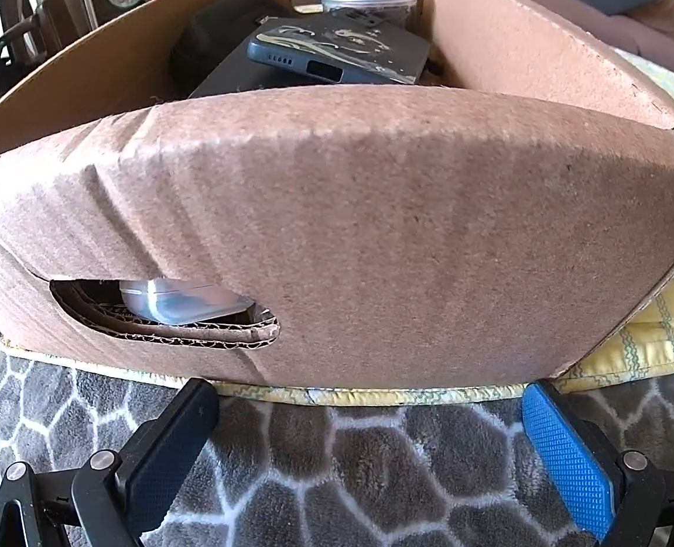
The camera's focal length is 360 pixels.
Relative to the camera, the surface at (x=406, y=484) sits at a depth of 8.6 cm.
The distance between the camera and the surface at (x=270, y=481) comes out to 8.9 cm.
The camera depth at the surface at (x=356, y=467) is 9.0 cm.
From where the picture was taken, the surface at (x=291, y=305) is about 6.5 cm away.
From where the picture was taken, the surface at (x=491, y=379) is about 9.4 cm away.
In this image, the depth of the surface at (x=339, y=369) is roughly 9.0 cm.
